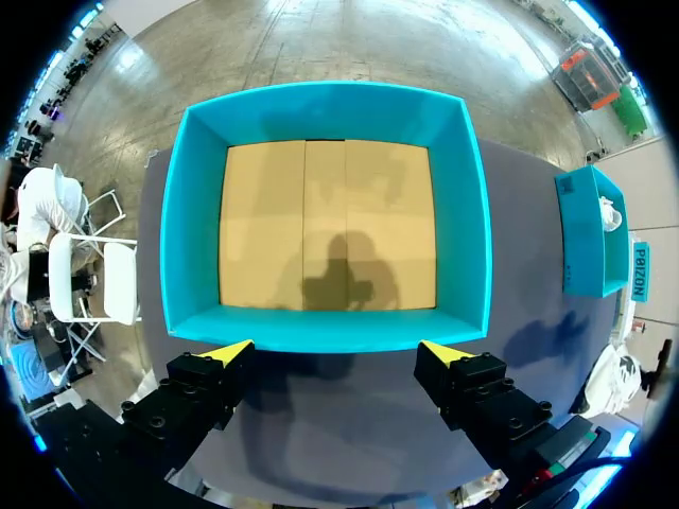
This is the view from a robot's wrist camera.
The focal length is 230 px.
**please estimate depth for the spot at pixel 306,403
In centimetres, please.**
34.3 centimeters

**Estimate how far from the lens the spot at pixel 291,247 is. In centimetres, please.**
33.8 centimeters

**I'd like the distance from the camera to the spot at pixel 281,160. In centimetres, please.**
33.7 centimeters

**Give me the range from the camera to the spot at pixel 279,249. In centimetres, please.**
33.8 centimeters

**Which is closest to the camera between the spot at pixel 342,175 and the spot at pixel 410,99?**
The spot at pixel 410,99

**How far from the camera would you say the spot at pixel 236,164 is? In centimetres, please.**
33.6 centimeters

**How far does the spot at pixel 410,99 sit from the spot at pixel 279,249? In centimetres, please.**
28.6 centimeters

**how far the spot at pixel 291,247 from the spot at pixel 236,164
In centimetres, please.**
18.0 centimeters

